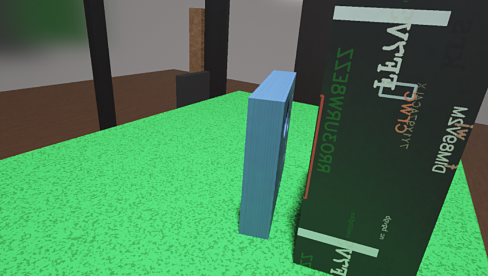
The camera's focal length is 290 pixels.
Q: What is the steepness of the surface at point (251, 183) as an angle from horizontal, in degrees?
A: 90
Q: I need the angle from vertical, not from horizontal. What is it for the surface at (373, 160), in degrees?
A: 0
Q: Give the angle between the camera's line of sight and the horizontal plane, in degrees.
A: 22
